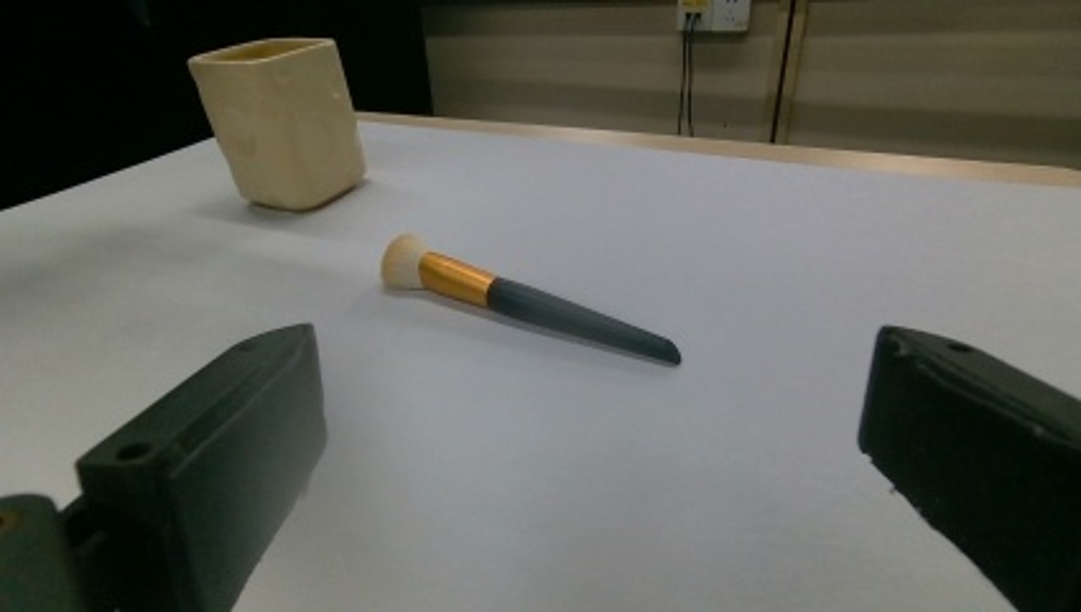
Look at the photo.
Would it be a mistake to describe the gold ferrule seen at [460, 281] as being to the left of the cup seen at [271, 85] in this photo? yes
In a left-right mirrored copy of this photo, which side shows the cup seen at [271, 85], right or left? right
